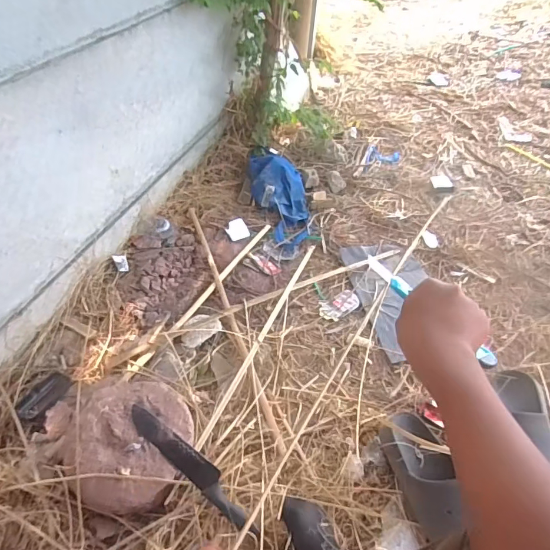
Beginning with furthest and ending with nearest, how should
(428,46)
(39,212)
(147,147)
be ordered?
(428,46) → (147,147) → (39,212)

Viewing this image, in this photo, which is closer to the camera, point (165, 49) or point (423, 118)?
point (165, 49)

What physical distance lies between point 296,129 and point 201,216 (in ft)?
1.998

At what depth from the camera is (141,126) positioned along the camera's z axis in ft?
3.629

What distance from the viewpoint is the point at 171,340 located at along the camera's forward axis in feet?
3.125

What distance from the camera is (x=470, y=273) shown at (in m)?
1.145

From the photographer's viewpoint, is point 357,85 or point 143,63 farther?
point 357,85

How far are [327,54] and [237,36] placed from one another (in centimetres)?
89.6

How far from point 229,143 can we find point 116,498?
1.161 metres

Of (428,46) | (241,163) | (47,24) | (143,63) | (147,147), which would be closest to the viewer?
(47,24)

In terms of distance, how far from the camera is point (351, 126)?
1707 mm

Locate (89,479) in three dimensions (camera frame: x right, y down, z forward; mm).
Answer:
(-291, 321, 679)

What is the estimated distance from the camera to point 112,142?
1024 millimetres

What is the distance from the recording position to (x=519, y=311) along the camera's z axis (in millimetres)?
1047

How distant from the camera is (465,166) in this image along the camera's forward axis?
1.520 m

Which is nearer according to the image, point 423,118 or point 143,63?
point 143,63

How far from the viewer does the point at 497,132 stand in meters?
1.685

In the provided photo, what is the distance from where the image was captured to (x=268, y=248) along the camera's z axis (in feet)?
4.048

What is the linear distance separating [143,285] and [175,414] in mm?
428

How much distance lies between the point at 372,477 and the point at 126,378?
1.735 ft

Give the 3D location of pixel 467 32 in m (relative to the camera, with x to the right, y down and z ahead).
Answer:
(1.062, -1.338, 2.386)

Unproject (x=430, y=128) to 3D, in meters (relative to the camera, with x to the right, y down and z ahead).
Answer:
(0.615, -0.582, 1.712)

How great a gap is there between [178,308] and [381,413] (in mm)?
528
